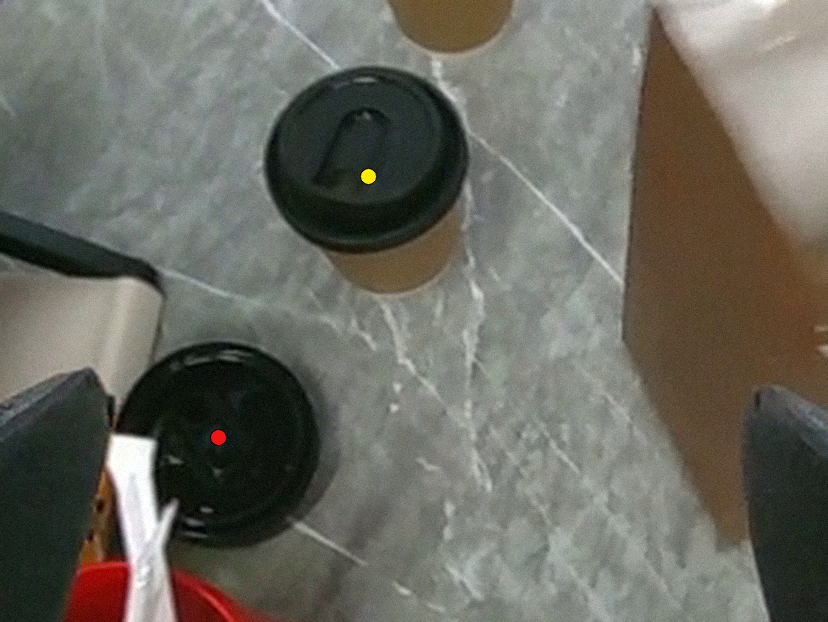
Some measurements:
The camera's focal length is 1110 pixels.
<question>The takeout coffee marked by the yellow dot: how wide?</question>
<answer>3.3 inches</answer>
